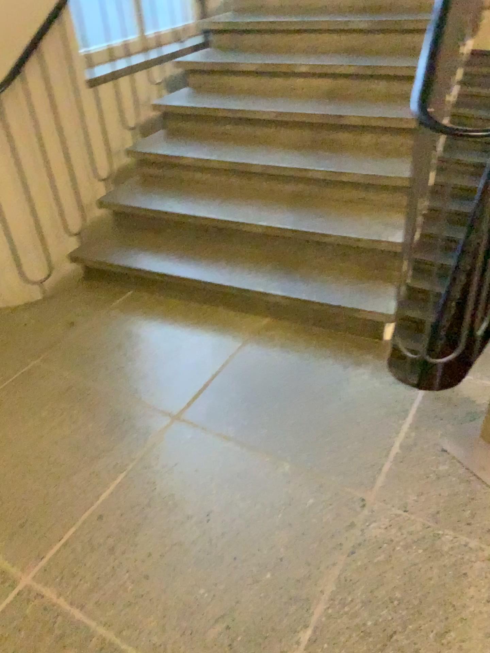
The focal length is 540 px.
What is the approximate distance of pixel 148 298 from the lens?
2562 mm

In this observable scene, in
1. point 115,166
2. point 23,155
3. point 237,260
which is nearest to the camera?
point 237,260

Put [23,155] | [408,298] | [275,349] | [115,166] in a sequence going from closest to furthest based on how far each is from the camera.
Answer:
[408,298] < [275,349] < [23,155] < [115,166]

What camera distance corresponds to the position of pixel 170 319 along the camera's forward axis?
2.42 metres

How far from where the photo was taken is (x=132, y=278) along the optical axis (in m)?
2.69

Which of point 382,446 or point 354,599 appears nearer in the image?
point 354,599

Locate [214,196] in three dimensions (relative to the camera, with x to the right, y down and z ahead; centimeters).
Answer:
(-15, -63, 277)

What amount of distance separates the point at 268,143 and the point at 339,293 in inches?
42.0

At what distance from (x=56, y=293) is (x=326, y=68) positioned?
1901 mm

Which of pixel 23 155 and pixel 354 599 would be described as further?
pixel 23 155

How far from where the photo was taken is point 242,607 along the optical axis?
4.46 feet

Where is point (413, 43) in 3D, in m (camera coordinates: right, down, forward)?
(0.88, -1.43, 2.79)

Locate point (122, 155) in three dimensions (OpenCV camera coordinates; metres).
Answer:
(-0.74, -1.00, 3.27)

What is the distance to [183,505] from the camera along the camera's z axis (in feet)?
5.29

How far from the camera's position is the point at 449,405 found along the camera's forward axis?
188cm

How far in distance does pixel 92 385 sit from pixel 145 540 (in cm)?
74

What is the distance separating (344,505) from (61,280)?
1903 millimetres

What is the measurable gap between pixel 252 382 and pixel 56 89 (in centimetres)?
188

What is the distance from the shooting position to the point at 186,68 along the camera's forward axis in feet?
11.3

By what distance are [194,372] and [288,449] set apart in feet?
1.75

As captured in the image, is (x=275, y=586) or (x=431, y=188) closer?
(x=275, y=586)

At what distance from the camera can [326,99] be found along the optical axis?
2.91 m

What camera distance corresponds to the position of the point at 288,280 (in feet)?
7.72
